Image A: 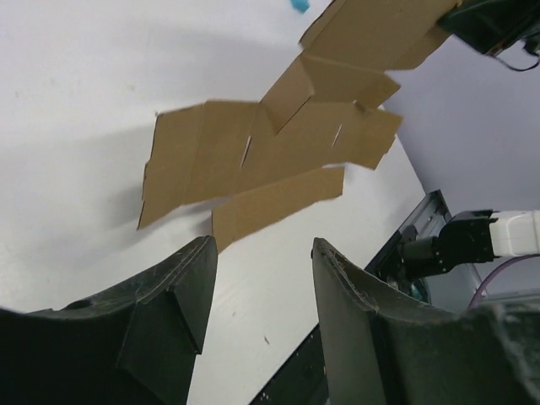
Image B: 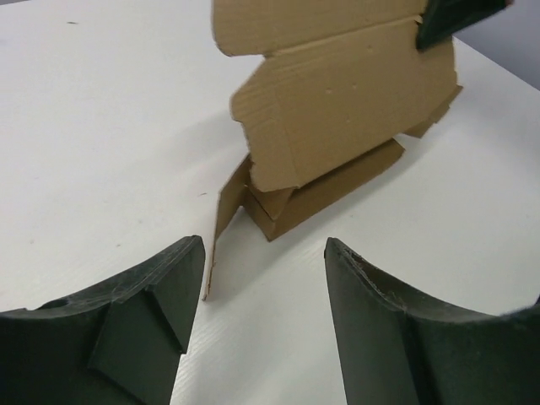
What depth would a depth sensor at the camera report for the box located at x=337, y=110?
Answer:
9.6 inches.
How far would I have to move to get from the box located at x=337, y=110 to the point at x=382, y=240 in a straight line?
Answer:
6.2 inches.
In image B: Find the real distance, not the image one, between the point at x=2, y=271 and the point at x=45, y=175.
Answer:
3.8 inches.
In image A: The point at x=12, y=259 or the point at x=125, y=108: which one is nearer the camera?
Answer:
The point at x=12, y=259.
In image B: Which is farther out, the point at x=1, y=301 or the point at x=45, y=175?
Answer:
The point at x=45, y=175.
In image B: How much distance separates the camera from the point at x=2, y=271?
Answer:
10.2 inches.
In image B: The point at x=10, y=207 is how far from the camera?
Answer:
11.4 inches.
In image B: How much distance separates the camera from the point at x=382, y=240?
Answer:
13.4 inches.
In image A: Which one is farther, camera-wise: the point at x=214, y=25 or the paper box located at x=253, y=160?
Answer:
The point at x=214, y=25.
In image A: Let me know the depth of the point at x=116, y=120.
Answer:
11.2 inches.
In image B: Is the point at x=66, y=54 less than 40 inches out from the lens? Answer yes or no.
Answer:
Yes.
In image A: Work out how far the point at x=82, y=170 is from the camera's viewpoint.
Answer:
9.9 inches.
